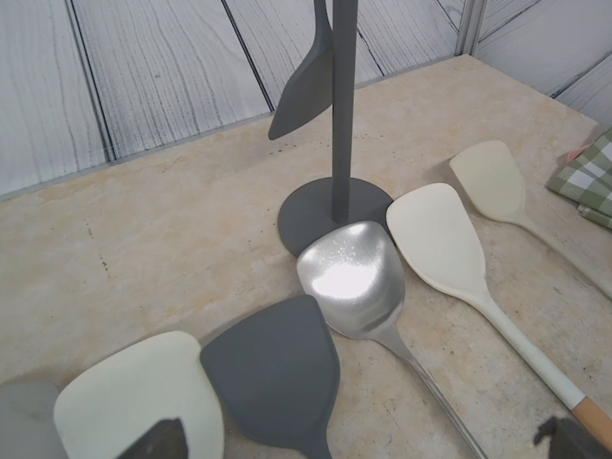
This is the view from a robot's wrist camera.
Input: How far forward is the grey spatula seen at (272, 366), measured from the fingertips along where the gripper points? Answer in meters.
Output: 0.133
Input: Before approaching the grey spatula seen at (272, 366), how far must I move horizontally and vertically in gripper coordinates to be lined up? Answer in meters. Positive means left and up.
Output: +0.059, -0.123
